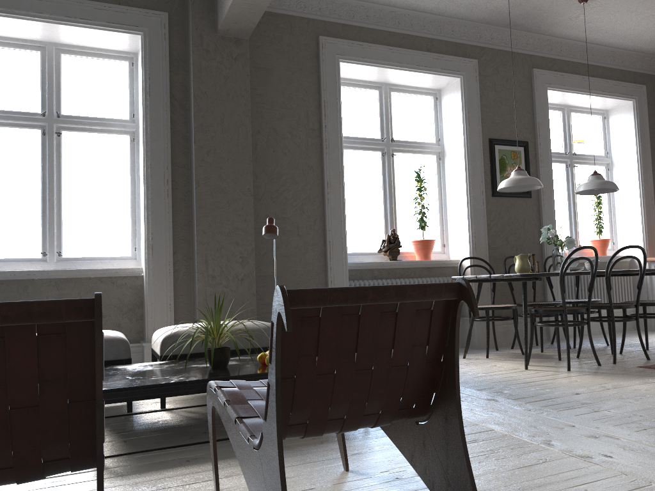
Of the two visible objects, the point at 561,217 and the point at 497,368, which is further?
the point at 561,217

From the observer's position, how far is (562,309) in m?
4.43

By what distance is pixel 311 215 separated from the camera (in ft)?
16.6

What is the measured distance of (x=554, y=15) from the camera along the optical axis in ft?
18.7

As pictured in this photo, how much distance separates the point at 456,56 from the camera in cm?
579

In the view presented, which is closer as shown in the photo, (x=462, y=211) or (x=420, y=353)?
(x=420, y=353)

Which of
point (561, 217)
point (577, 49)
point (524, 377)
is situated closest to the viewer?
point (524, 377)

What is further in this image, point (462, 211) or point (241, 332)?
point (462, 211)

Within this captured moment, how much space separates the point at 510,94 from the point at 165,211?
381 centimetres

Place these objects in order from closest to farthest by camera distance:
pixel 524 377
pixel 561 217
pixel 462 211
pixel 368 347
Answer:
pixel 368 347, pixel 524 377, pixel 462 211, pixel 561 217

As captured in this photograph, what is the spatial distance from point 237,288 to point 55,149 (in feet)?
6.10

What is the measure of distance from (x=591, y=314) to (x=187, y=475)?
5.58 m

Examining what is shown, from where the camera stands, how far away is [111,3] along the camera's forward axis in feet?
14.7

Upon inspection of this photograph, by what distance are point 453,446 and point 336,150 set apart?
3.95 m

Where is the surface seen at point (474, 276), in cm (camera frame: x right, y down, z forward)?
(103, 26, 479)

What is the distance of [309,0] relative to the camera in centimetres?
512

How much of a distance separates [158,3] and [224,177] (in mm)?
1543

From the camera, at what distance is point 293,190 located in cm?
500

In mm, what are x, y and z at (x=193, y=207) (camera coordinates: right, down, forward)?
(-1262, -303, 4512)

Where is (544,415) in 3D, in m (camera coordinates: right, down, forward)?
(0.97, 0.86, 2.86)

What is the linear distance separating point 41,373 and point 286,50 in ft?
14.5

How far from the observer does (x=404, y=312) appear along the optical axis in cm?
145

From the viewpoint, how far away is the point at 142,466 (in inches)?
90.8
